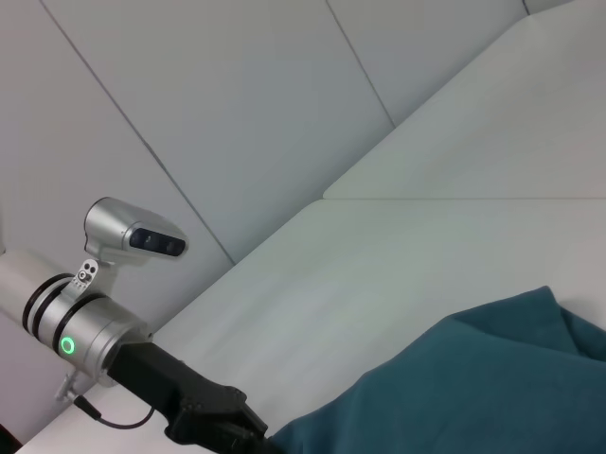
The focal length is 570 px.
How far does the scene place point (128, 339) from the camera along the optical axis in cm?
47.8

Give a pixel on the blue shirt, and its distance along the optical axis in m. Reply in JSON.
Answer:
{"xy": [454, 388], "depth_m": 0.323}

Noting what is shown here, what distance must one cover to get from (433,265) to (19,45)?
2.048 ft

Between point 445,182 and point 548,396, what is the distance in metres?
0.465

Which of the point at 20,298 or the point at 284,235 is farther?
the point at 284,235

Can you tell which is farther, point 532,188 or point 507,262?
point 532,188

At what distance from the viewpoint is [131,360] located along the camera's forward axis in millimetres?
461

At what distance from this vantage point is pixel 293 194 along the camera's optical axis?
0.992 m

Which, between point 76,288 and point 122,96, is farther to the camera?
point 122,96

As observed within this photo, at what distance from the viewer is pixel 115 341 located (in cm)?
46.5

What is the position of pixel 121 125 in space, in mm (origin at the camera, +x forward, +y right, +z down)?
(855, -276, -155)

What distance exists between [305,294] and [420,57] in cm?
59.7

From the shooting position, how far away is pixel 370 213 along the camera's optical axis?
30.68 inches

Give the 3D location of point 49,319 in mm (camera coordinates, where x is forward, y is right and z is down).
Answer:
(478, -213, 74)

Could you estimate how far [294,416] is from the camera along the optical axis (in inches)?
19.58

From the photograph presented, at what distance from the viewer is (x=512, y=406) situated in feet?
0.960

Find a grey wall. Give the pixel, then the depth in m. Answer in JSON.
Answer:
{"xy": [236, 96], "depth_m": 0.926}

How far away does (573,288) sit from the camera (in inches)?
17.13

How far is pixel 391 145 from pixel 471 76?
0.695 ft
